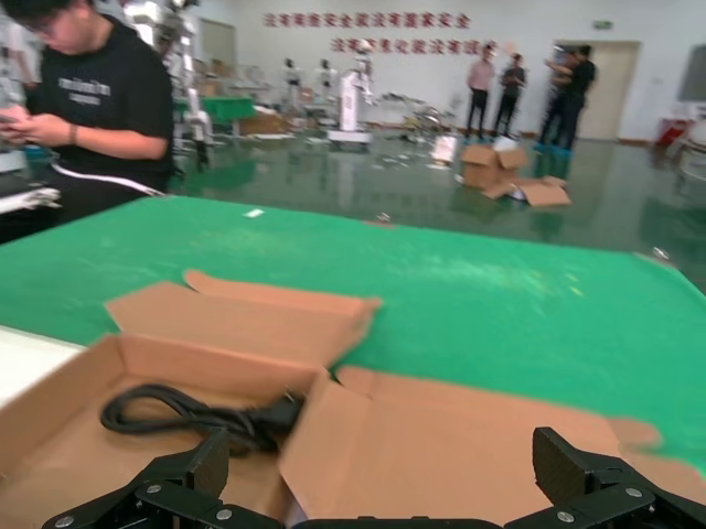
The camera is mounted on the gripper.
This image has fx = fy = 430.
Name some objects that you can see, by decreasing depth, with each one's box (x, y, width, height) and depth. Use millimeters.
1. white humanoid robot: [282, 58, 20, 56]; 6674 mm
2. brown cardboard box: [239, 114, 50, 22]; 6574 mm
3. white humanoid robot: [314, 60, 24, 44]; 6558 mm
4. brown cardboard box: [211, 60, 15, 17]; 6446 mm
5. brown cardboard box: [197, 80, 24, 17]; 6350 mm
6. green table: [175, 96, 82, 27]; 6153 mm
7. white humanoid robot: [328, 40, 45, 107]; 5969 mm
8. brown cardboard box: [461, 145, 66, 45]; 3878 mm
9. brown cardboard box: [482, 175, 89, 32]; 3593 mm
10. white humanoid robot: [125, 0, 88, 169]; 2397 mm
11. green table: [0, 197, 706, 272]; 575 mm
12. brown cardboard box: [0, 283, 379, 246]; 476 mm
13. black power cable: [100, 384, 204, 73]; 373 mm
14. brown cardboard box: [280, 367, 426, 158]; 358 mm

